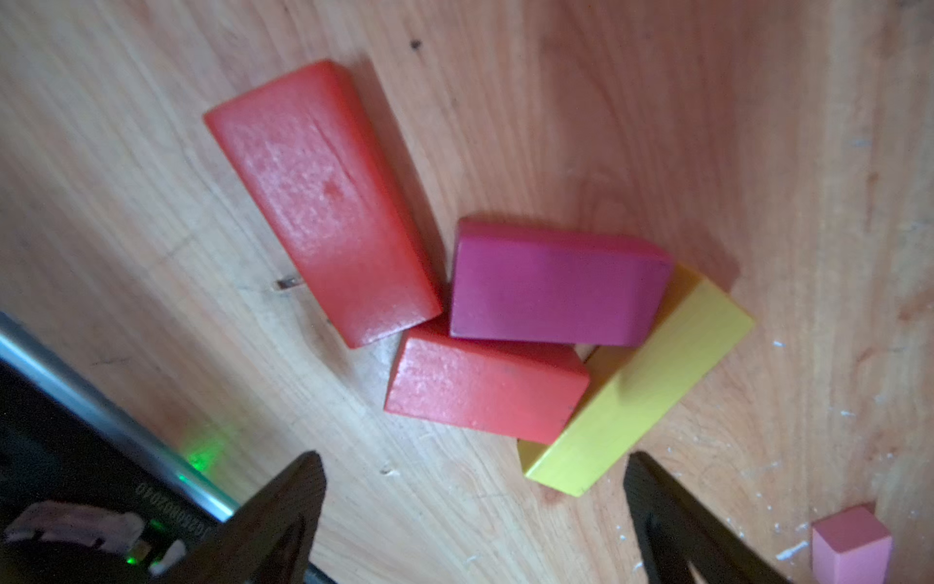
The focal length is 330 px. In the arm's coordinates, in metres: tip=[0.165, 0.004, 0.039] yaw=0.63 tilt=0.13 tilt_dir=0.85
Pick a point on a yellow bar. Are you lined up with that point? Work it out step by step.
Yellow bar: at (643, 395)
Where the gripper would land: (467, 428)
Offset right in the image ≈ 0.060 m
Offset up in the image ≈ 0.006 m
Image right, in the arm's axes = (cos(yaw), sin(yaw)) = (cos(0.63), sin(0.63)) = (0.808, 0.589)
Image up, in the arm's axes = (-sin(yaw), cos(yaw)) = (-0.589, 0.808)
Move = offset right * image right + offset up * image up = 0.060 * (0.808, 0.589) + 0.006 * (-0.589, 0.808) = (0.045, 0.040) m
New position = tip + move = (0.165, 0.004) + (0.045, 0.040) = (0.210, 0.044) m
Length of the move = sqrt(0.045^2 + 0.040^2) = 0.060 m
Lined up (within 0.02 m)? 0.060 >= 0.02, so no
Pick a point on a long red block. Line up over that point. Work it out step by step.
Long red block: at (324, 203)
Where the gripper would land: (467, 428)
Offset right in the image ≈ -0.032 m
Offset up in the image ≈ 0.070 m
Image right, in the arm's axes = (cos(yaw), sin(yaw)) = (cos(0.63), sin(0.63)) = (0.808, 0.589)
Image up, in the arm's axes = (-sin(yaw), cos(yaw)) = (-0.589, 0.808)
Move = offset right * image right + offset up * image up = -0.032 * (0.808, 0.589) + 0.070 * (-0.589, 0.808) = (-0.067, 0.038) m
New position = tip + move = (0.165, 0.004) + (-0.067, 0.038) = (0.098, 0.042) m
Length of the move = sqrt((-0.067)^2 + 0.038^2) = 0.077 m
Lined up before the move (within 0.02 m)? 0.077 >= 0.02, so no
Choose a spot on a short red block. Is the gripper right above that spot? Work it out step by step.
Short red block: at (485, 395)
Where the gripper would land: (467, 428)
Offset right in the image ≈ 0.005 m
Offset up in the image ≈ 0.012 m
Image right, in the arm's axes = (cos(yaw), sin(yaw)) = (cos(0.63), sin(0.63)) = (0.808, 0.589)
Image up, in the arm's axes = (-sin(yaw), cos(yaw)) = (-0.589, 0.808)
Move = offset right * image right + offset up * image up = 0.005 * (0.808, 0.589) + 0.012 * (-0.589, 0.808) = (-0.003, 0.013) m
New position = tip + move = (0.165, 0.004) + (-0.003, 0.013) = (0.162, 0.017) m
Length of the move = sqrt((-0.003)^2 + 0.013^2) = 0.013 m
Lined up (within 0.02 m)? 0.013 < 0.02, so yes
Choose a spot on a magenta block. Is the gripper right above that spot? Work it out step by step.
Magenta block: at (550, 283)
Where the gripper would land: (467, 428)
Offset right in the image ≈ 0.023 m
Offset up in the image ≈ 0.047 m
Image right, in the arm's axes = (cos(yaw), sin(yaw)) = (cos(0.63), sin(0.63)) = (0.808, 0.589)
Image up, in the arm's axes = (-sin(yaw), cos(yaw)) = (-0.589, 0.808)
Move = offset right * image right + offset up * image up = 0.023 * (0.808, 0.589) + 0.047 * (-0.589, 0.808) = (-0.009, 0.052) m
New position = tip + move = (0.165, 0.004) + (-0.009, 0.052) = (0.156, 0.056) m
Length of the move = sqrt((-0.009)^2 + 0.052^2) = 0.053 m
Lined up (within 0.02 m)? 0.053 >= 0.02, so no
